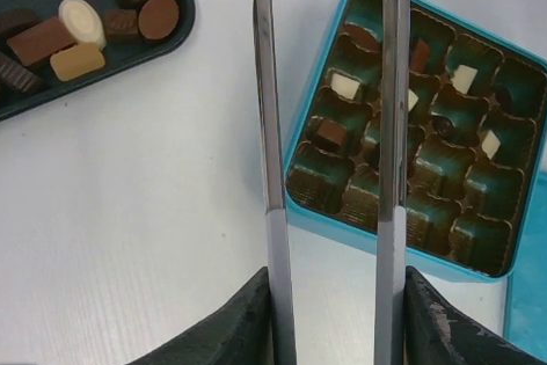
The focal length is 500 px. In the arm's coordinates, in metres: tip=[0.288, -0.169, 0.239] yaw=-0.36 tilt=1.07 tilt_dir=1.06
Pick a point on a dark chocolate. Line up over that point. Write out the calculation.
Dark chocolate: at (14, 21)
Spot straight below the gripper: (257, 291)
Error right in the picture ≈ -0.165 m
Error up in the picture ≈ 0.173 m
Picture right, in the arm's axes = (cos(yaw), sin(yaw)) = (cos(-0.36), sin(-0.36)) = (0.936, -0.352)
Picture up, in the arm's axes = (-sin(yaw), cos(yaw)) = (0.352, 0.936)
Move = error right × picture right + error up × picture up = -0.165 × (0.936, -0.352) + 0.173 × (0.352, 0.936) = (-0.094, 0.220) m
New position = tip + move = (0.288, -0.169) + (-0.094, 0.220) = (0.194, 0.051) m
Distance to move = √((-0.094)² + 0.220²) = 0.239 m
Lined up before the move (within 0.02 m)? 0.239 ≥ 0.02, so no
